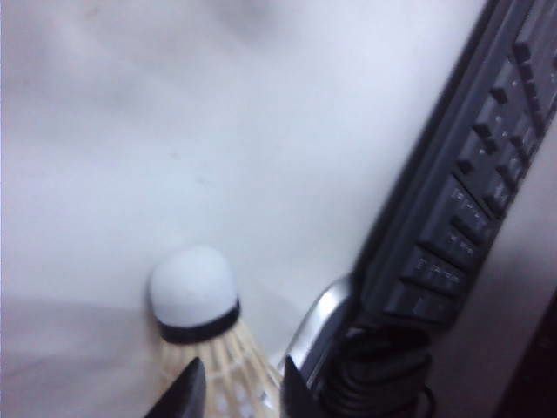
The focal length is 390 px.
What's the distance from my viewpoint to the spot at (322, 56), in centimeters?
Roughly 14.3 cm.
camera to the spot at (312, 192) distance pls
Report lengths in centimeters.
Roughly 16.7 cm.
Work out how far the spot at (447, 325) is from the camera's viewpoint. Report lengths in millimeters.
Roughly 269 mm.
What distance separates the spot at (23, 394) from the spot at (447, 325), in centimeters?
Roughly 24.4 cm.
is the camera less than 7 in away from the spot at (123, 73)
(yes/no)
Yes.
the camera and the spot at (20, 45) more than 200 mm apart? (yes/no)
No.
